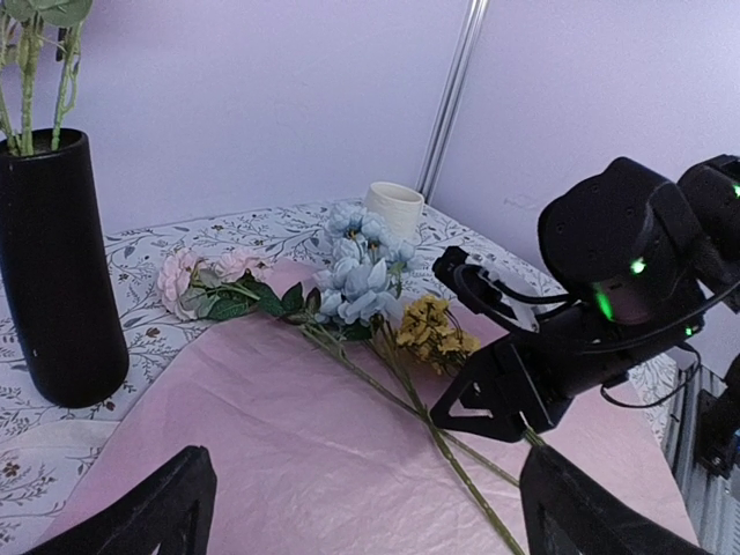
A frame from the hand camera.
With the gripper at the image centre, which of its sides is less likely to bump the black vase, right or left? right
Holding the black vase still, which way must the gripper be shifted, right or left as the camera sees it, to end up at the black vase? left
